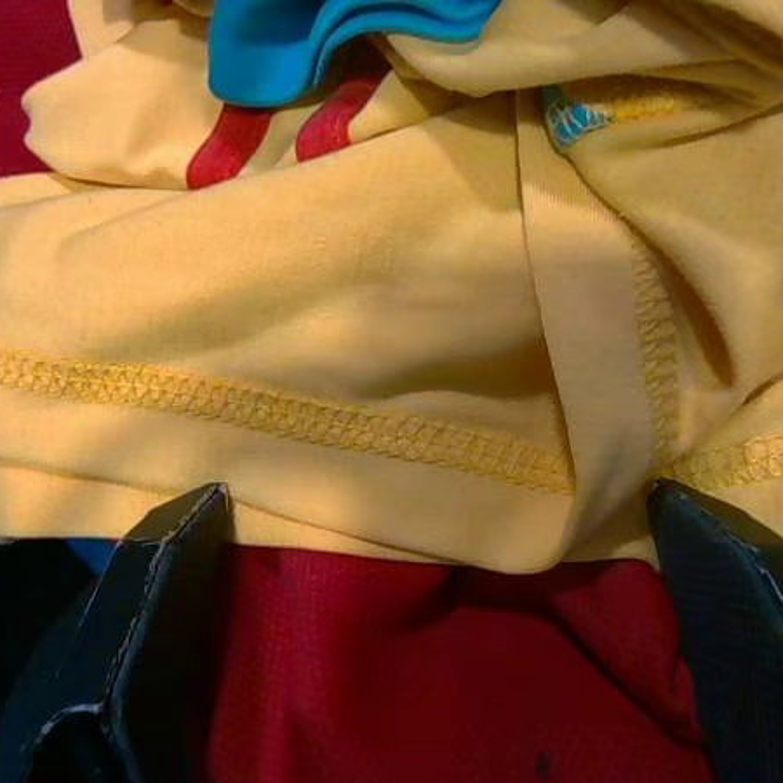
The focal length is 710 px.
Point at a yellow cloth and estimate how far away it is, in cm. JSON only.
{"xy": [437, 338], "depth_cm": 9.9}
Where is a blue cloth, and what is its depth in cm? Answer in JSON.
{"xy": [272, 47], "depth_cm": 10.5}
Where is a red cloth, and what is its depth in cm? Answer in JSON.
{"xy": [395, 700], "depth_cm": 9.8}
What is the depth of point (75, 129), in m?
0.12
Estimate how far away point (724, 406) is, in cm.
9.9
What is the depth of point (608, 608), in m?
0.10
